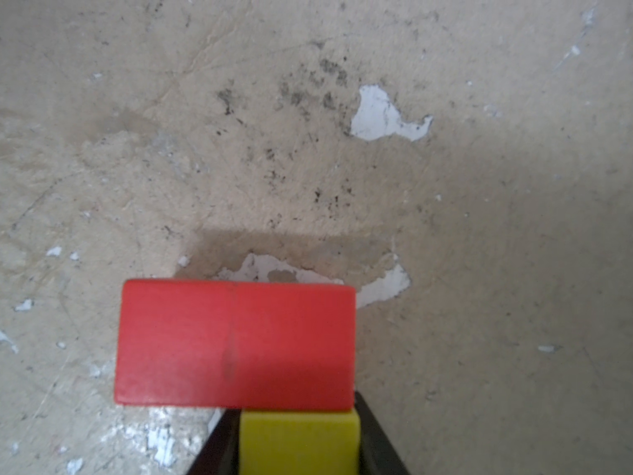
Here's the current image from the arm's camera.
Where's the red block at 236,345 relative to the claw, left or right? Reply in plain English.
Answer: The answer is left.
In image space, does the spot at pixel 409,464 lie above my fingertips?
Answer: No.
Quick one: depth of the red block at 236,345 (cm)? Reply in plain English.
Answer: Roughly 7.1 cm from the viewpoint.
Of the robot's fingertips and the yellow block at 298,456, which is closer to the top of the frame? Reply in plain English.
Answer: The robot's fingertips are closer to the top edge than the yellow block at 298,456.
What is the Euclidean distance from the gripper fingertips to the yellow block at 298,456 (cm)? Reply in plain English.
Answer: Roughly 2.5 cm.
